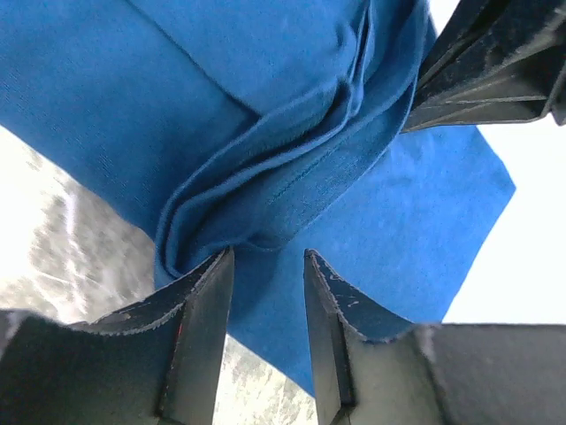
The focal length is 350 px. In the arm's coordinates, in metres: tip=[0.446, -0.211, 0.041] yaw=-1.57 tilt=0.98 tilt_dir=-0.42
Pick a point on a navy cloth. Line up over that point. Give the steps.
Navy cloth: at (239, 123)
Where the gripper would land: (259, 253)
Offset right in the picture ≈ -0.010 m
Offset up in the picture ≈ 0.057 m
Picture right, in the arm's axes = (cos(yaw), sin(yaw)) = (cos(-1.57), sin(-1.57)) = (0.001, -1.000)
Picture up, in the arm's axes = (-sin(yaw), cos(yaw)) = (1.000, 0.001)
Move = offset right × picture right + offset up × picture up = -0.010 × (0.001, -1.000) + 0.057 × (1.000, 0.001) = (0.057, 0.010) m
Goal = tip + move = (0.446, -0.211) + (0.057, 0.010) = (0.503, -0.201) m
Distance to move = √(0.057² + 0.010²) = 0.058 m
Lined up before moving (within 0.02 m)? 0.058 ≥ 0.02, so no
